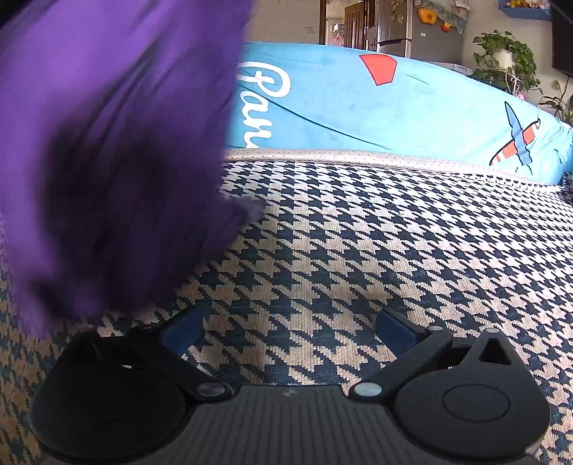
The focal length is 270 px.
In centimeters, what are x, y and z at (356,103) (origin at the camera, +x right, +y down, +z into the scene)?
(11.5, -24.7, 39.4)

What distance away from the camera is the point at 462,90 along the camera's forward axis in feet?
1.203

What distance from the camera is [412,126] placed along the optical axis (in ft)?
1.359

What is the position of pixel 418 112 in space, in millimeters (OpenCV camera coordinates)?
(236, -249, 399)

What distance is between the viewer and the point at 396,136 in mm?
426

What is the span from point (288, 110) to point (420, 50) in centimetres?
196.3

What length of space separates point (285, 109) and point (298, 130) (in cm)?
4.3

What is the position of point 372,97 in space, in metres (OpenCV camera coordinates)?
(0.144, -0.260, 0.389)

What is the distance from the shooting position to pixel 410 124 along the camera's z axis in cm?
41.3

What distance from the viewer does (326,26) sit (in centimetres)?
287.6

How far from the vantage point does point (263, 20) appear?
108.40 inches

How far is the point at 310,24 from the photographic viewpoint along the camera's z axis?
284.9cm

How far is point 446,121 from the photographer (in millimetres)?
404

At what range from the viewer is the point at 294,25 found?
2.837 m
